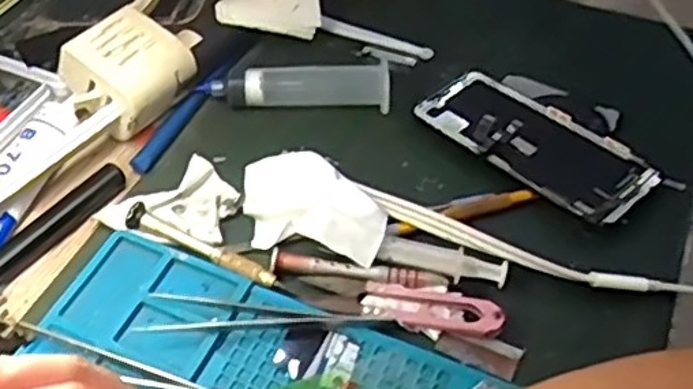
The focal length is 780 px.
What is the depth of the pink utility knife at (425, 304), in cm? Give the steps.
Edge pixels: (361, 301), (505, 319)
Real size across the line of sight ≈ 7.5 cm
Size in pixels = √((505 − 361)² + (319 − 301)²) = 145 px
Distance = focal length × real size / size in pixels = 780 × 7.5 / 145 = 40.3 cm
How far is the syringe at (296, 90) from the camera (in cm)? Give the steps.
Edge pixels: (201, 87), (390, 87)
Real size across the line of sight ≈ 12.7 cm
Size in pixels = 390 − 201 = 189 px
Distance = focal length × real size / size in pixels = 780 × 12.7 / 189 = 52.4 cm
